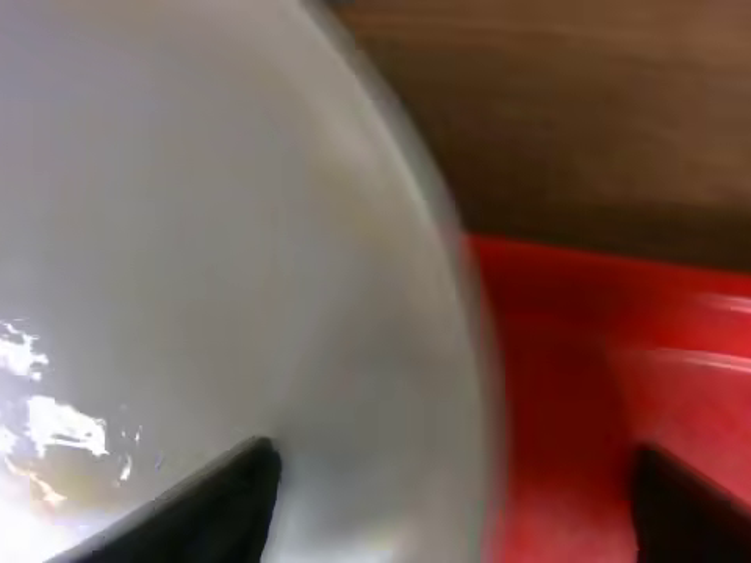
The distance from the fingertips to the tray located at (737, 390) is 5.8 cm.
